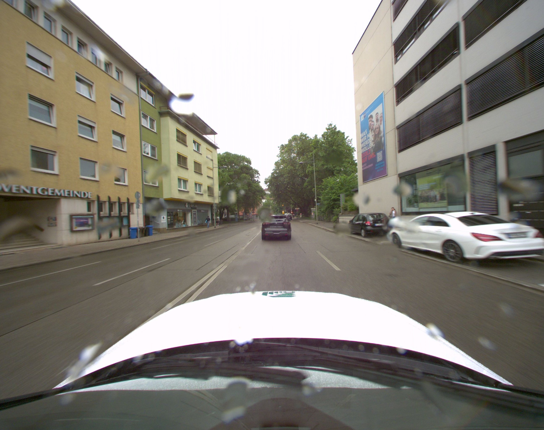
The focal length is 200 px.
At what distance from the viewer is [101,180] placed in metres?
15.5

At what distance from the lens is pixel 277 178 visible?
182 ft

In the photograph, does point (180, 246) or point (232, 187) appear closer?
point (180, 246)

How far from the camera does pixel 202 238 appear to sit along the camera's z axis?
51.1 ft

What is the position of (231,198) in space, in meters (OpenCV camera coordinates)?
(-9.31, -3.08, 42.81)

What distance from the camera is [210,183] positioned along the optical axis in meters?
31.4

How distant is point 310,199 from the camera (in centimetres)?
6450

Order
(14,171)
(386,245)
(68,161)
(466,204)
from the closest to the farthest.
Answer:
(386,245), (466,204), (14,171), (68,161)

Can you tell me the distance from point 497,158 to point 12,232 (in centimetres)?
2805

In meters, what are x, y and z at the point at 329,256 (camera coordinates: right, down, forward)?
(1.87, 1.47, 7.02)

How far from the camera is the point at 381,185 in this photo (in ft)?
57.3

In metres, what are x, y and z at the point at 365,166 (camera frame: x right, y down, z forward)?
(8.77, -4.60, 19.93)

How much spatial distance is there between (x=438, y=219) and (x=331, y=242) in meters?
5.25

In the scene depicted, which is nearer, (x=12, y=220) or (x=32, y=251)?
(x=32, y=251)

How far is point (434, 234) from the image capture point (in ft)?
21.3

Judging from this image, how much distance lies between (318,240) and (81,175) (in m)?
16.5

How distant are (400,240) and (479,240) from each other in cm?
307

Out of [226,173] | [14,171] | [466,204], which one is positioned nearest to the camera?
[466,204]

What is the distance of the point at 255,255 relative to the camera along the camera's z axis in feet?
24.7

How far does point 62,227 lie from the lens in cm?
1297

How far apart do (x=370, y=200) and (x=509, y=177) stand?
1075cm

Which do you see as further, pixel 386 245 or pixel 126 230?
pixel 126 230

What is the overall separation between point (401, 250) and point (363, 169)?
13970 millimetres
